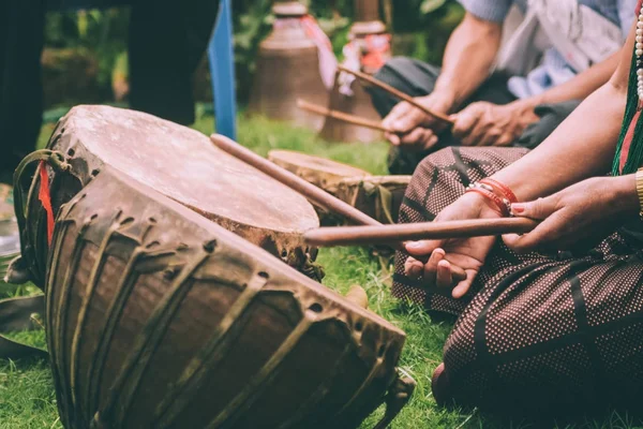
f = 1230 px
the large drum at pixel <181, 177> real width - 1.2 feet.
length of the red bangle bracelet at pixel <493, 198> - 0.2 feet.
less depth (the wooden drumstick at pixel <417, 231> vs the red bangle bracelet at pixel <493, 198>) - The wooden drumstick.
